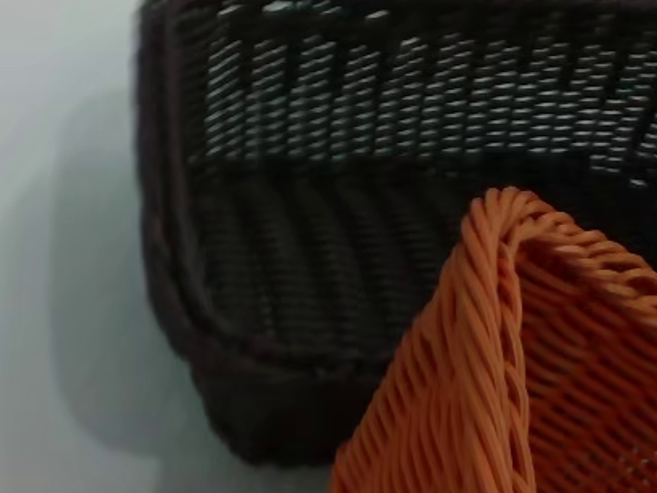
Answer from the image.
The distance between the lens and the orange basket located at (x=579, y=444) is 38.2 centimetres.
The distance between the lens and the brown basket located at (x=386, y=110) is 49.0 centimetres.
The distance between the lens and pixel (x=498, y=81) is 49.8 centimetres.
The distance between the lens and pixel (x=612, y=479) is 38.6 centimetres.
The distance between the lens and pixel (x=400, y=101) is 49.0 centimetres.
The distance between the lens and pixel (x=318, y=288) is 44.6 centimetres.
